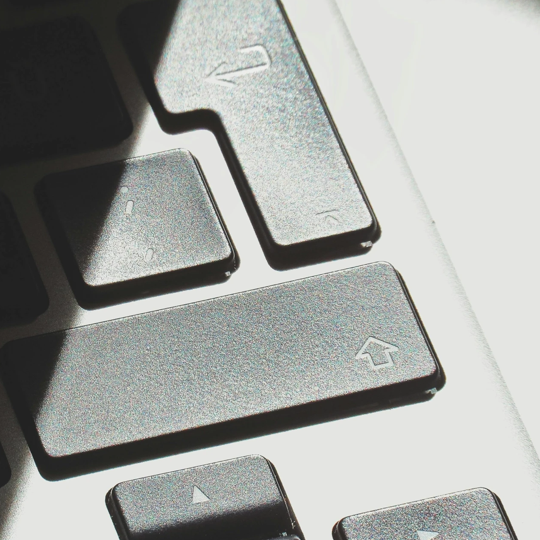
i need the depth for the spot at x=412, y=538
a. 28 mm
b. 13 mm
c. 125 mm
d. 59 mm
c.
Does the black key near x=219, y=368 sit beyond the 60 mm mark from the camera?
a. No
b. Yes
b.
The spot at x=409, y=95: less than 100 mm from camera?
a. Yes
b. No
b.
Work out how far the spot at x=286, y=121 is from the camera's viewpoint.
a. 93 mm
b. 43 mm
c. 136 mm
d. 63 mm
c.
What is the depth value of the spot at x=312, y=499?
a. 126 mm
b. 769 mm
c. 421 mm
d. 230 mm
a.
